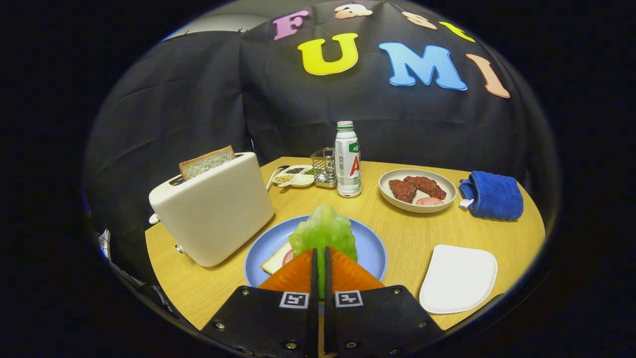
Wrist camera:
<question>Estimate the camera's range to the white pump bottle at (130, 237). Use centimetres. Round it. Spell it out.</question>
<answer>No white pump bottle in this image</answer>
<question>Can the camera see the bread slice right now?</question>
<answer>Yes</answer>
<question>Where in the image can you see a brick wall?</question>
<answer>No brick wall in view</answer>
<question>What depth would a depth sensor at the camera report for point (316, 149), in centimetres? Round it. Spell it out.</question>
<answer>Seventy-six centimetres</answer>
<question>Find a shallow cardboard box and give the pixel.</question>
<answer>Not in view</answer>
